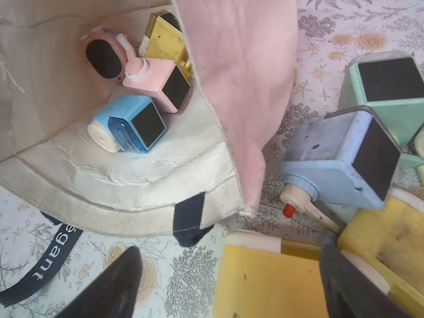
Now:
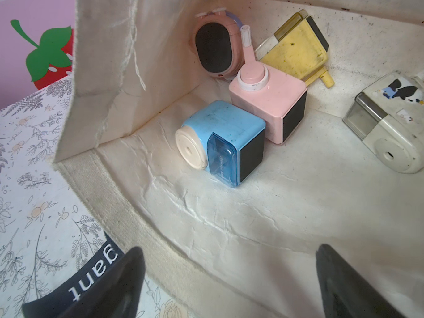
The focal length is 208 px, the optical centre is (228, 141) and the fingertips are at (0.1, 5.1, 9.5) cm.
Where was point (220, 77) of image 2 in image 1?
[120, 80]
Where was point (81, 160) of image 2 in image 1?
[5, 165]
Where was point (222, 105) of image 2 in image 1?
[119, 98]
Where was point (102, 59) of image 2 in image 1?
out of view
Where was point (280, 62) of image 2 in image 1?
[158, 53]
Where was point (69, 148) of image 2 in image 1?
out of view
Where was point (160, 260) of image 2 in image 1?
[92, 217]
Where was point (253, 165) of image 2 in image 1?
[156, 132]
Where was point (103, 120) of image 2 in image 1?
[9, 128]
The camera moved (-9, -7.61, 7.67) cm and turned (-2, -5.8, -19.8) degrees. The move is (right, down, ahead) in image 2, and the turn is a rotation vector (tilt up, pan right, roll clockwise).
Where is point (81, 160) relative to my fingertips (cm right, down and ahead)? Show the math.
Same point in image 1: (5, 165)
Lens distortion: small
Without the rotation = (5, 165) rotated by (2, 5.8, 19.8) degrees = (51, 89)
Parallax in y = 89 − 160 = -71 px
Pixels from centre = 89 − 141 = -52 px
Depth = (focal length × move down − pixels from centre × move ahead) / parallax = (208 × (-7.61) − (-52) × 7.67) / (-71) = (-1582.88 − (-398.84)) / (-71) = -1184.04 / (-71) = 16.7 cm
Right of the camera = (x − centre x) × depth / focal length = (81 − 228) × 16.7 / 208 = -11.8 cm
Down from the camera = (y − centre y) × depth / focal length = (160 − 141) × 16.7 / 208 = 1.5 cm
Offset = (right, down, depth) − fingertips = (-11.8, 1.5, 16.7) − (0.1, 5.1, 9.5) = (-11.9, -3.6, 7.2) cm
Between the fingers? no
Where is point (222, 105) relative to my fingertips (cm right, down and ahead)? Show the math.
Same point in image 1: (119, 98)
Lens distortion: small
Without the rotation = (119, 98) rotated by (2, 5.8, 19.8) degrees = (164, 63)
Parallax in x = 164 − 222 = -58 px
Pixels from centre = 164 − 228 = -64 px
Depth = (focal length × move right − pixels from centre × move ahead) / parallax = (208 × (-9) − (-64) × 7.67) / (-58) = (-1872 − (-490.88)) / (-58) = -1381.12 / (-58) = 23.8 cm
Right of the camera ≈ -0.7 cm
Down from the camera ≈ -3.9 cm
Offset = (right, down, depth) − fingertips = (-0.7, -3.9, 23.8) − (0.1, 5.1, 9.5) = (-0.8, -9.0, 14.3) cm
Between the fingers? no
